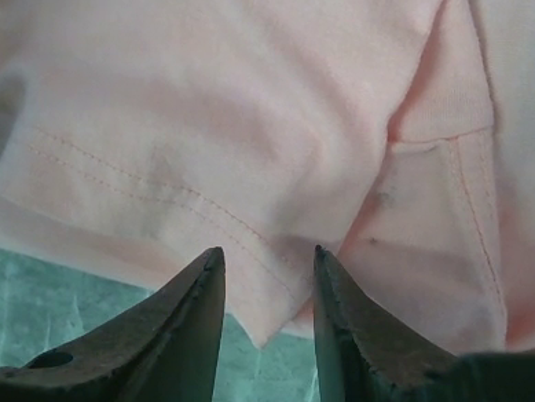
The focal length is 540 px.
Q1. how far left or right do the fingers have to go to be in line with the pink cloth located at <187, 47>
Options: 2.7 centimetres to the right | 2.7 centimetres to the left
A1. 2.7 centimetres to the left

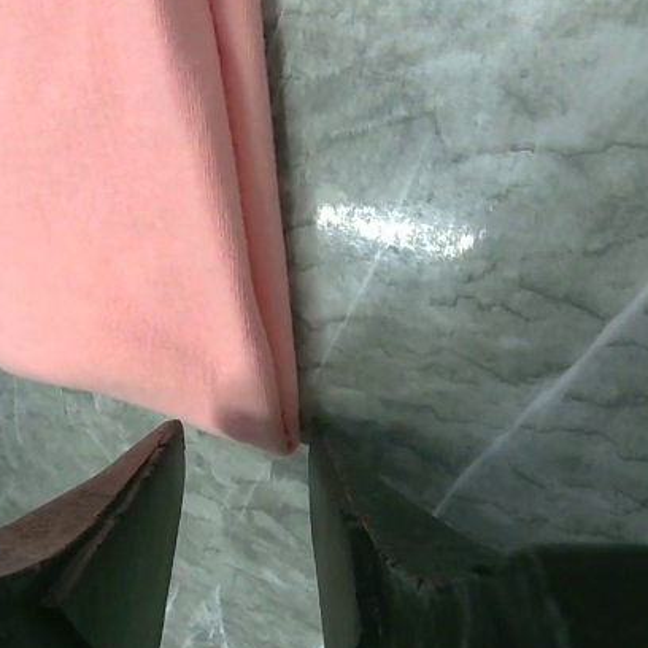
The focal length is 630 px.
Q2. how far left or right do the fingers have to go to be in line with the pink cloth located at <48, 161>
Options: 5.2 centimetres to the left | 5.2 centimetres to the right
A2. 5.2 centimetres to the left

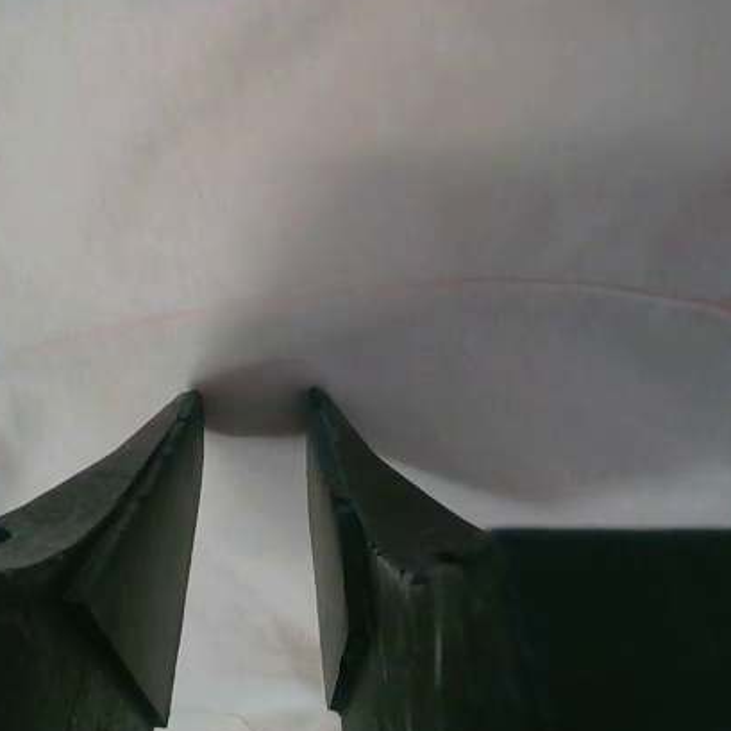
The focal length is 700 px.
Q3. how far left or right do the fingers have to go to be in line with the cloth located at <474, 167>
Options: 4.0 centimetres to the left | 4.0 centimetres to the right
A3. 4.0 centimetres to the right

